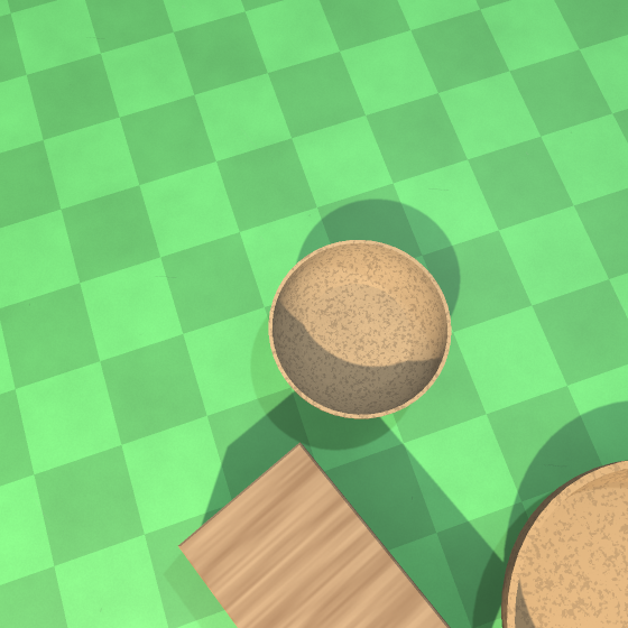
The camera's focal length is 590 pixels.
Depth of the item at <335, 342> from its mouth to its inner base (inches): 1 inch
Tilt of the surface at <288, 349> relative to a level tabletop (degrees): 52 deg
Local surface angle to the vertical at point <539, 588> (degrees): 90 deg
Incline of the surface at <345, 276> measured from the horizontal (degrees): 44 deg
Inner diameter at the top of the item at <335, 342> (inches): 3 inches
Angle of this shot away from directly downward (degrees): 14 deg
